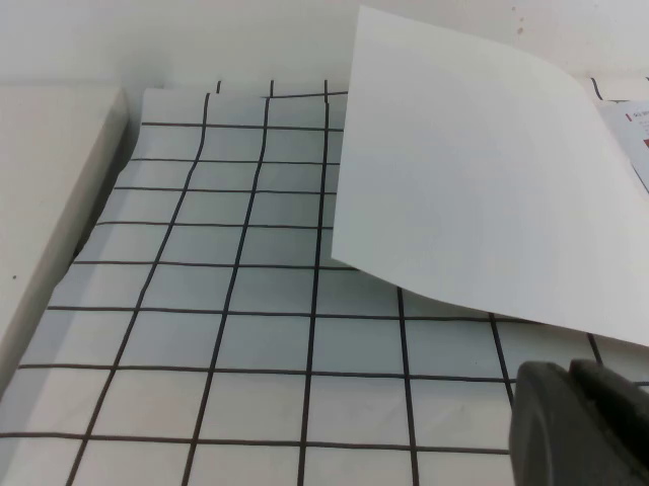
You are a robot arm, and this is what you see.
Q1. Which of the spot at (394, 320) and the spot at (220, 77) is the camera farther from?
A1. The spot at (220, 77)

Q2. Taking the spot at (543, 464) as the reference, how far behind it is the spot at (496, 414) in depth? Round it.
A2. About 8 inches

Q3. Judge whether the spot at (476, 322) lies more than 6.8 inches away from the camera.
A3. Yes

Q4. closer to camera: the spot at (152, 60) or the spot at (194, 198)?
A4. The spot at (194, 198)

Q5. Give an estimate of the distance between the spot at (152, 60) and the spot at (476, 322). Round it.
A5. About 15 inches

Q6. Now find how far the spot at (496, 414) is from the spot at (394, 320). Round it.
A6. About 3 inches

